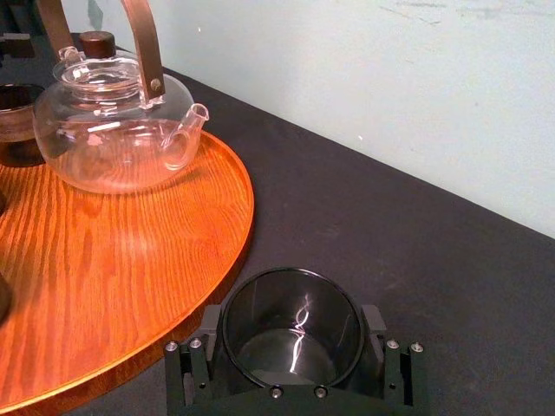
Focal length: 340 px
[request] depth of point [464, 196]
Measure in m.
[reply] ~0.36 m
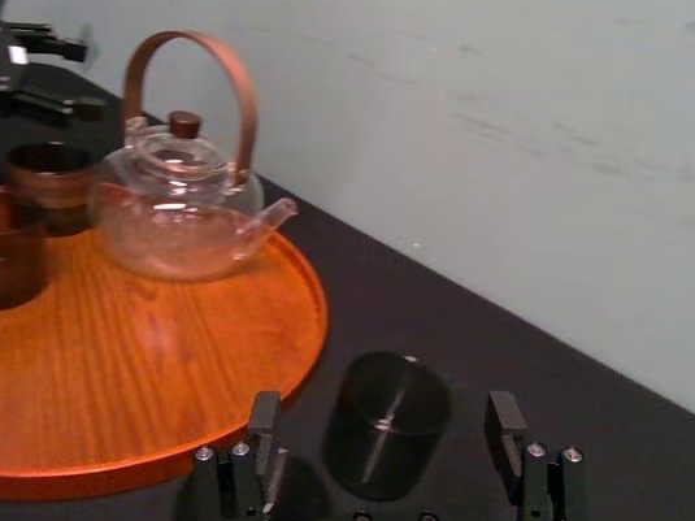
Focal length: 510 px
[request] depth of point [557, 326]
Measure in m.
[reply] ~0.52 m
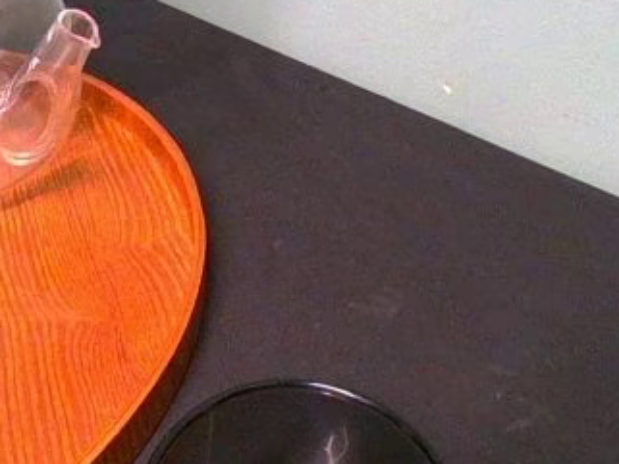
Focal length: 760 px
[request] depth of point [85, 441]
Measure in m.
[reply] ~0.22 m
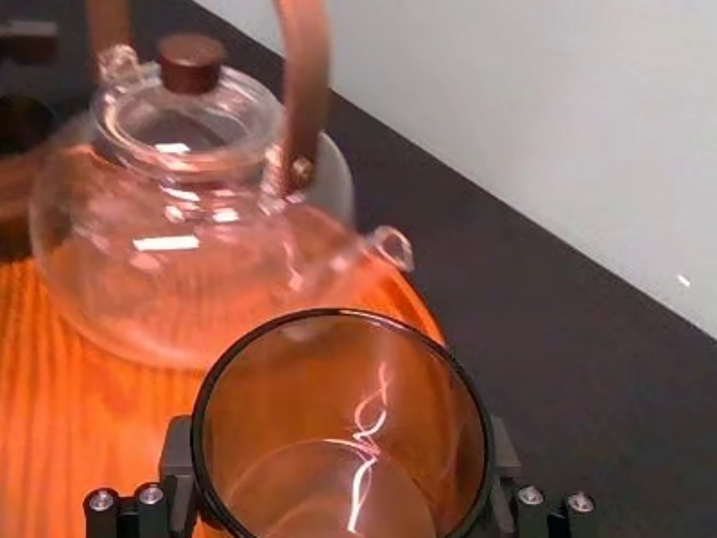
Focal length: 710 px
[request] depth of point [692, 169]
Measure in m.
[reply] ~0.37 m
